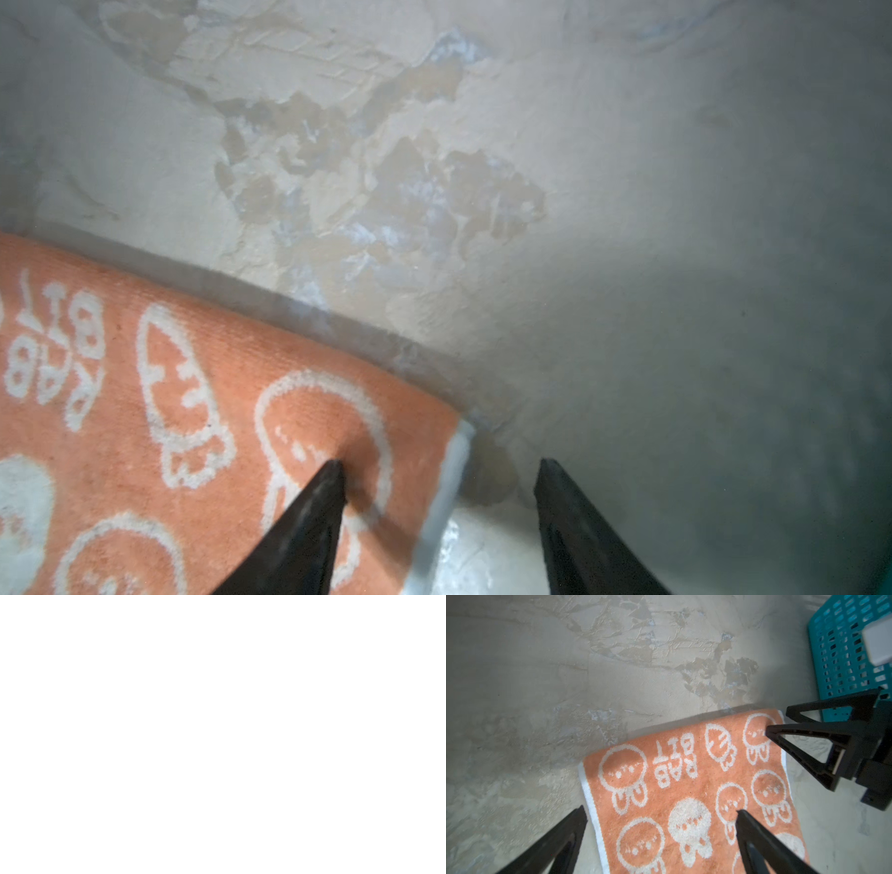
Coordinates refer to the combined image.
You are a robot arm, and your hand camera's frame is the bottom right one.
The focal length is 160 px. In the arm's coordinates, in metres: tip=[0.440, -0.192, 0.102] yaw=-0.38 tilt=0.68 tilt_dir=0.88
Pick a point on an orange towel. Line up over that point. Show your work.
Orange towel: pixel (686, 788)
Where the gripper would land: (641, 792)
Gap right in the image ~ 0.055 m
Gap up in the image ~ 0.002 m
Image right, in the arm's axes = (cos(yaw), sin(yaw)) = (cos(-0.38), sin(-0.38)) = (0.929, -0.371)
Image up, in the arm's axes = (-sin(yaw), cos(yaw)) = (0.371, 0.929)
Move = gap right * image right + gap up * image up = 0.055 * (0.929, -0.371) + 0.002 * (0.371, 0.929) = (0.052, -0.019) m
Target = tip + move = (0.440, -0.192) + (0.052, -0.019) = (0.492, -0.211) m
Distance to move = sqrt(0.052**2 + (-0.019)**2) = 0.055 m
Lined up already (within 0.02 m)? 0.055 >= 0.02, so no
